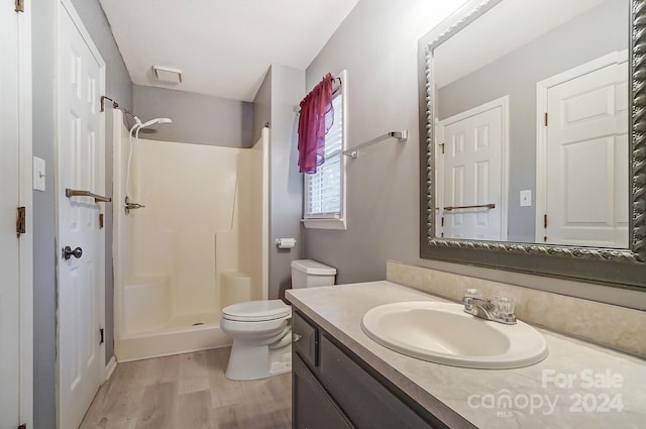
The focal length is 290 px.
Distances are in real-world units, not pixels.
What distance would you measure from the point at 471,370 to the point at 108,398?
2082 mm

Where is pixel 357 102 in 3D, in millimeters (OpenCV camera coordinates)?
(206, -663, 1736)

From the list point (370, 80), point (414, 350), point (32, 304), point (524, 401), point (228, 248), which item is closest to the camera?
point (524, 401)

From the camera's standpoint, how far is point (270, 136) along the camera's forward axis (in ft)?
8.09

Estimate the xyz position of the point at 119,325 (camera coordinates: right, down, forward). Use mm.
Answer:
(-1504, 821, 2170)

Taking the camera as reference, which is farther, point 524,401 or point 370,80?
point 370,80

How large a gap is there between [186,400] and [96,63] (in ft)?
6.74

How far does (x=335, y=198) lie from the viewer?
198cm

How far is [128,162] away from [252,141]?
1219 mm

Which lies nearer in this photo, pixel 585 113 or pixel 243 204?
pixel 585 113

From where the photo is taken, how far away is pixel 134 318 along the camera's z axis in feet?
7.85

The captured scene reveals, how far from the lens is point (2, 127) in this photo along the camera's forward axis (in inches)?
34.4

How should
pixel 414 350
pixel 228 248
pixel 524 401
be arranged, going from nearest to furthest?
pixel 524 401, pixel 414 350, pixel 228 248

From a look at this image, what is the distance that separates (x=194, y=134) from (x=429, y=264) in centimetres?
277

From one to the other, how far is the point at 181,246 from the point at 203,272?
335 mm

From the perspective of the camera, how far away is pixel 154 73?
8.54 feet

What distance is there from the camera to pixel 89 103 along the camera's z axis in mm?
1632

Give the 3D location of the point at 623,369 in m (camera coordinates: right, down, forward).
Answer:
(0.58, 0.30, 0.57)

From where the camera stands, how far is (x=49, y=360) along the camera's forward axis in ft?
3.78

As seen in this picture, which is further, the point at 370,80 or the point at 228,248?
the point at 228,248

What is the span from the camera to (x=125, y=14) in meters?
1.86

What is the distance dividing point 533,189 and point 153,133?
316cm

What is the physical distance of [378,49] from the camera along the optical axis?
1.54 meters
